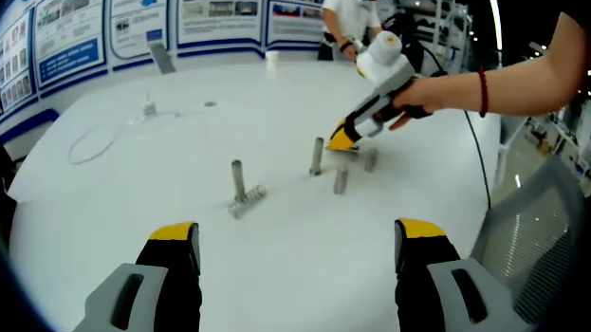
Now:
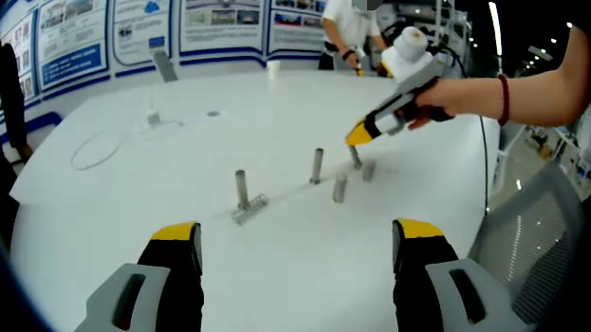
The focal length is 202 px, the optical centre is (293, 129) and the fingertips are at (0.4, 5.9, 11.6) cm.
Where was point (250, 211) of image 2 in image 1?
[248, 204]
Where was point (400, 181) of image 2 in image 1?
[403, 173]
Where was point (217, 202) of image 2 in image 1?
[214, 194]
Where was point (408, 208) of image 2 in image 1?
[411, 201]
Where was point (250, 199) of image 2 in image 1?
[248, 191]
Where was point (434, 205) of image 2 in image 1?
[436, 198]
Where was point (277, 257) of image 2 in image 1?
[276, 252]
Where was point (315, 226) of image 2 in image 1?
[315, 219]
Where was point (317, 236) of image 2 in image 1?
[317, 230]
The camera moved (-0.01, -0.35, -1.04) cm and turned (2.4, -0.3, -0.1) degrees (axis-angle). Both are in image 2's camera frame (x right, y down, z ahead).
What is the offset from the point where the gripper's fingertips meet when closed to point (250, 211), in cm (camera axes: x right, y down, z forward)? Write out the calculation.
Same point in image 1: (248, 204)
Lens distortion: small
With the camera's turn undone = (248, 204) rotated by (-2.4, 0.3, 0.1) degrees = (248, 214)
Shift in y = 214 − 211 = 3 px, too small to triangulate
Estimated depth ≈ 23.7 cm
Right of the camera ≈ -5.4 cm
Down from the camera ≈ 10.5 cm
Offset = (right, down, depth) − fingertips = (-5.4, 10.5, 23.7) − (0.4, 5.9, 11.6) = (-5.8, 4.6, 12.1) cm
Would the fingertips close on that exact spot? no
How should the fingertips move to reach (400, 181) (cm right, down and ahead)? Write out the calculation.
Same point in image 1: (403, 173)
Lens distortion: too large to triangulate
Estimated depth ≈ 30.5 cm
Right of the camera ≈ 18.6 cm
Down from the camera ≈ 9.1 cm
Offset = (right, down, depth) − fingertips = (18.6, 9.1, 30.5) − (0.4, 5.9, 11.6) = (18.2, 3.2, 18.9) cm
Would the fingertips close on that exact spot? no
